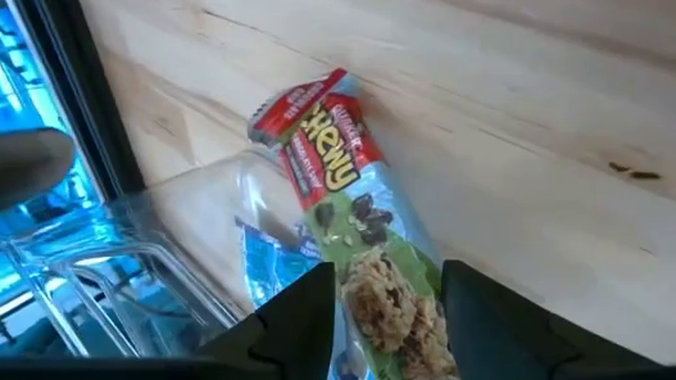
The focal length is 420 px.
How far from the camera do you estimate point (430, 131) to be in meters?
0.13

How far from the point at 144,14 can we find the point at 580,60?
0.21 metres

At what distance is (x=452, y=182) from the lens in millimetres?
129

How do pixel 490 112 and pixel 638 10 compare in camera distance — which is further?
pixel 490 112

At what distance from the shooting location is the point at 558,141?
0.326 ft

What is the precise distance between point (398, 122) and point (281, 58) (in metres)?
0.06

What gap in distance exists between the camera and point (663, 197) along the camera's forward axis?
0.09 meters

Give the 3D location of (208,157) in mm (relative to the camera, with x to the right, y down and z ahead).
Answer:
(-77, -19, 253)

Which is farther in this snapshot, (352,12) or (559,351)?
(352,12)

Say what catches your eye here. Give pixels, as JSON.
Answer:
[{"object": "green-wrapped granola bar", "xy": [363, 231]}]

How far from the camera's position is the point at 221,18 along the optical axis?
0.569 feet

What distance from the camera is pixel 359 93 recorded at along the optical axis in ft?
0.46

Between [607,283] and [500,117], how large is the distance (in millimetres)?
53

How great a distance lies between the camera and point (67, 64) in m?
0.31

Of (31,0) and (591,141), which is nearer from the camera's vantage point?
(591,141)

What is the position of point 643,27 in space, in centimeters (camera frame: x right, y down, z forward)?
(5.8, -3.1, 7.8)

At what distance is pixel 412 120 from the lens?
0.422ft

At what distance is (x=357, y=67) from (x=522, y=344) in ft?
0.32
